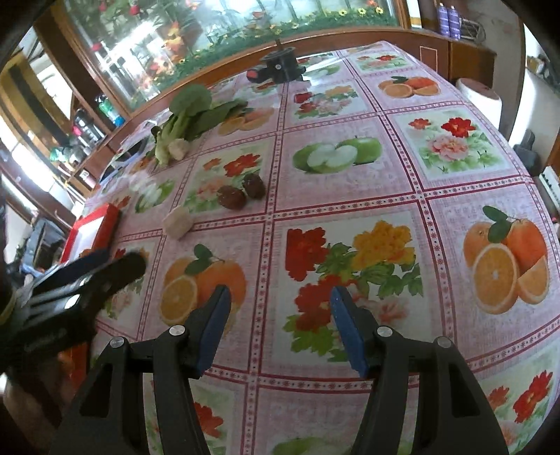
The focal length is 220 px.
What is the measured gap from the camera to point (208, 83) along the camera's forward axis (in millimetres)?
946

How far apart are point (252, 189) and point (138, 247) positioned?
0.159 m

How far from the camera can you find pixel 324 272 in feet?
0.447

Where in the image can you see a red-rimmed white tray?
(91, 228)

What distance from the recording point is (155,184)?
0.276 metres

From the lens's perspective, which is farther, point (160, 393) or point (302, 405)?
point (302, 405)

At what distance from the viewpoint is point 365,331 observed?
0.245 ft

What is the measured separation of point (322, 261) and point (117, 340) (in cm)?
12.6

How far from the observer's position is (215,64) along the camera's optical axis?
0.869 m

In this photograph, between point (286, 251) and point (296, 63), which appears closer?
point (286, 251)

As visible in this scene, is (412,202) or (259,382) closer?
(259,382)

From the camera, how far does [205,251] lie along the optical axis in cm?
17.8

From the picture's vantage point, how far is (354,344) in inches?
2.99

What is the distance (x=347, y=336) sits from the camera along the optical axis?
0.281ft

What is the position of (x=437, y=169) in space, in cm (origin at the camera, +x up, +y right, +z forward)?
(5.2, 13.0, 13.5)

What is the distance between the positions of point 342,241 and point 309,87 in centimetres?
27.5

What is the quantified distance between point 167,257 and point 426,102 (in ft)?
1.096

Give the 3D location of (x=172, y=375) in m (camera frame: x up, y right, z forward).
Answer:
(-0.045, -0.034, 0.051)

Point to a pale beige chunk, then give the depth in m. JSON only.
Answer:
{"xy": [178, 221], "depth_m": 0.183}
